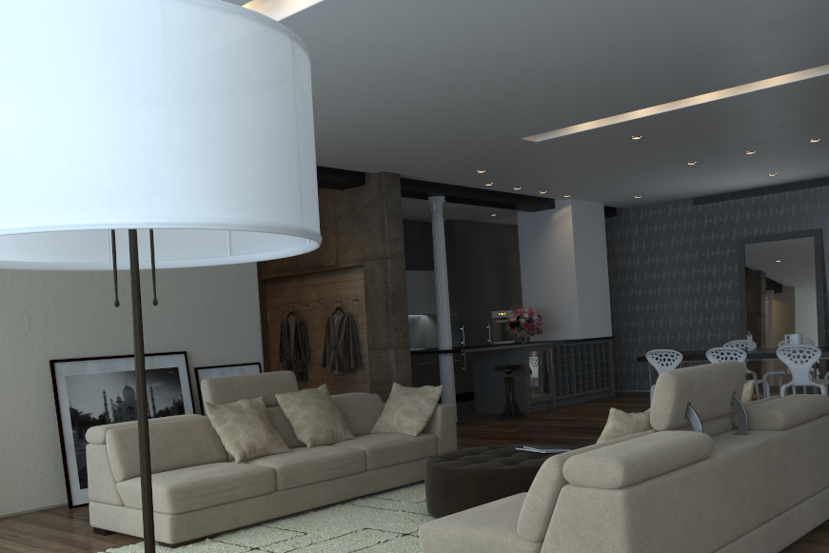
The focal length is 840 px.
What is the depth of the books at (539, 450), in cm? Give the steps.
Edges: (515, 448), (568, 451)
True size ≈ 34.8 cm
Size in pixels = √((568 − 515)² + (451 − 448)²) = 53 px
Depth = focal length × true size / size in pixels = 840 × 34.8 / 53 = 551.5 cm
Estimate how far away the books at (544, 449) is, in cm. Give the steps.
Edges: (517, 448), (570, 450)
True size ≈ 34.1 cm
Size in pixels = √((570 − 517)² + (450 − 448)²) = 53 px
Depth = focal length × true size / size in pixels = 840 × 34.1 / 53 = 540.5 cm
